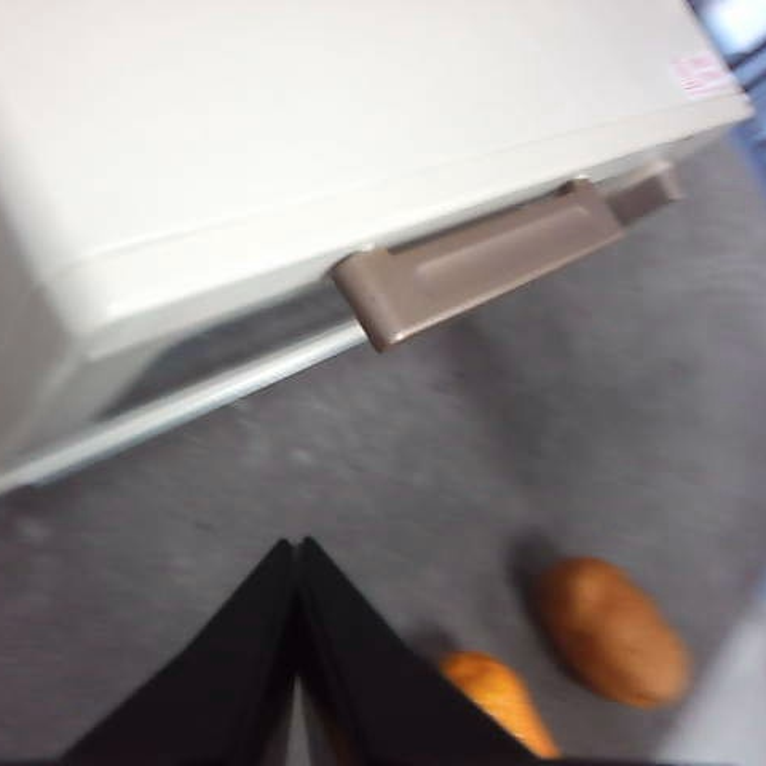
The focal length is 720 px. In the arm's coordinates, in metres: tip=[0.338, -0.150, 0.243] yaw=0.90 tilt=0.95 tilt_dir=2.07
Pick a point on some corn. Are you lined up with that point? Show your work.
Corn: pixel (501, 702)
Where the gripper would land, going straight down: (43, 684)
Offset right in the picture ≈ 0.211 m
Offset up in the picture ≈ -0.004 m
Picture right, in the arm's axes = (cos(yaw), sin(yaw)) = (cos(0.90), sin(0.90)) = (0.622, 0.783)
Picture up, in the arm's axes = (-sin(yaw), cos(yaw)) = (-0.783, 0.622)
Move = offset right · picture right + offset up · picture up = 0.211 · (0.622, 0.783) + (-0.004) · (-0.783, 0.622) = (0.134, 0.163) m
Target = tip + move = (0.338, -0.150) + (0.134, 0.163) = (0.472, 0.013) m
Distance to move = √(0.134² + 0.163²) = 0.211 m
Lined up (within 0.02 m)? 0.211 ≥ 0.02, so no
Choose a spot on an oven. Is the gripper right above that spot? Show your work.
Oven: pixel (256, 144)
Where the gripper would land, going straight down: (43, 684)
Offset right in the picture ≈ -0.009 m (measured in the arm's xy plane; from this camera angle, the point appears right of the landing spot)
Offset up in the picture ≈ 0.096 m
Picture right, in the arm's axes = (cos(yaw), sin(yaw)) = (cos(0.90), sin(0.90)) = (0.622, 0.783)
Picture up, in the arm's axes = (-sin(yaw), cos(yaw)) = (-0.783, 0.622)
Move = offset right · picture right + offset up · picture up = -0.009 · (0.622, 0.783) + 0.096 · (-0.783, 0.622) = (-0.081, 0.053) m
Target = tip + move = (0.338, -0.150) + (-0.081, 0.053) = (0.257, -0.097) m
Distance to move = √((-0.081)² + 0.053²) = 0.097 m
Lined up (within 0.02 m)? 0.097 ≥ 0.02, so no
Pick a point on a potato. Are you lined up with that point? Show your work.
Potato: pixel (608, 631)
Where the gripper would land, going straight down: (43, 684)
Offset right in the picture ≈ 0.289 m
Offset up in the picture ≈ 0.034 m
Picture right, in the arm's axes = (cos(yaw), sin(yaw)) = (cos(0.90), sin(0.90)) = (0.622, 0.783)
Picture up, in the arm's axes = (-sin(yaw), cos(yaw)) = (-0.783, 0.622)
Move = offset right · picture right + offset up · picture up = 0.289 · (0.622, 0.783) + 0.034 · (-0.783, 0.622) = (0.153, 0.247) m
Target = tip + move = (0.338, -0.150) + (0.153, 0.247) = (0.491, 0.097) m
Distance to move = √(0.153² + 0.247²) = 0.291 m
Lined up (within 0.02 m)? 0.291 ≥ 0.02, so no
